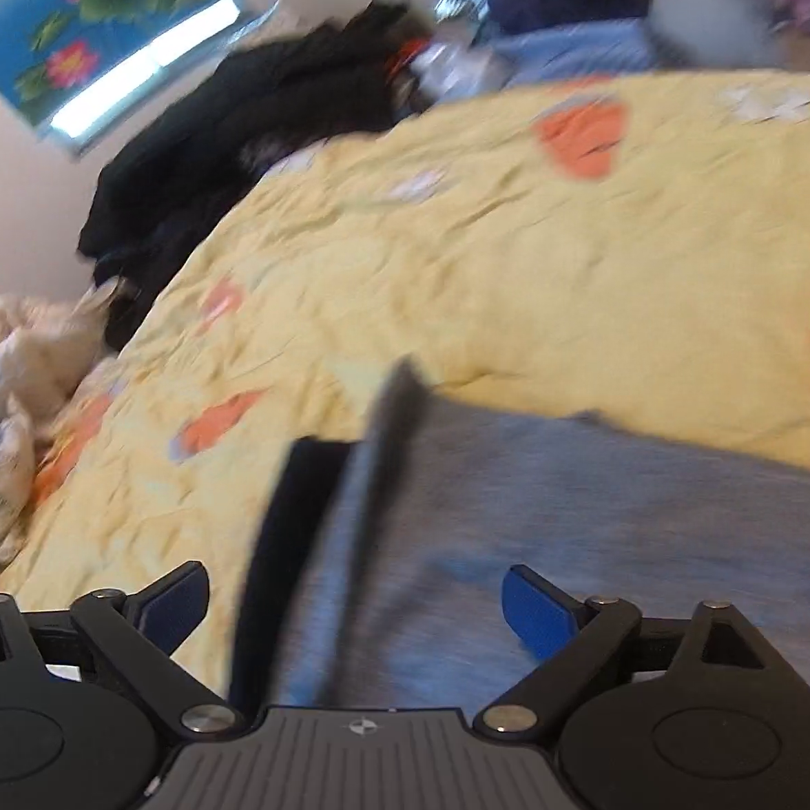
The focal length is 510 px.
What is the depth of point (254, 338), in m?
0.43
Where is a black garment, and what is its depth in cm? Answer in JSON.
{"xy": [244, 160], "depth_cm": 70.0}
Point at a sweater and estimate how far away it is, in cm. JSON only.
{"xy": [609, 525], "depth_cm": 18.1}
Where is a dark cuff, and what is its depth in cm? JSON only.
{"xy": [292, 525], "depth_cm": 22.8}
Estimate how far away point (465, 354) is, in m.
0.28
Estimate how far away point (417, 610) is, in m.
0.20
